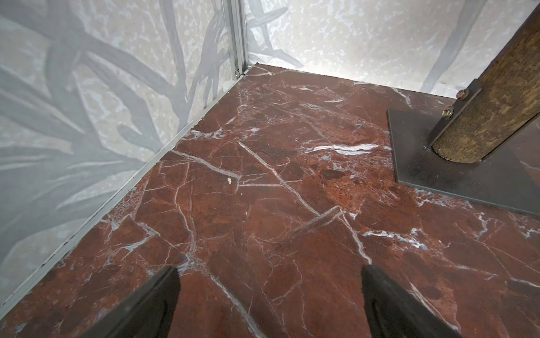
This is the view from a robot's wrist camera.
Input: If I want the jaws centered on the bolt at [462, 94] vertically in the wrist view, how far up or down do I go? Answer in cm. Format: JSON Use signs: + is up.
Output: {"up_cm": 6.3}
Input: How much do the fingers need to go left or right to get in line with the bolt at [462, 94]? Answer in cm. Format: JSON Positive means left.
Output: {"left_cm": -20.4}
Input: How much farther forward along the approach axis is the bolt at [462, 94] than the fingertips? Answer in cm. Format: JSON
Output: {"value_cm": 14.8}
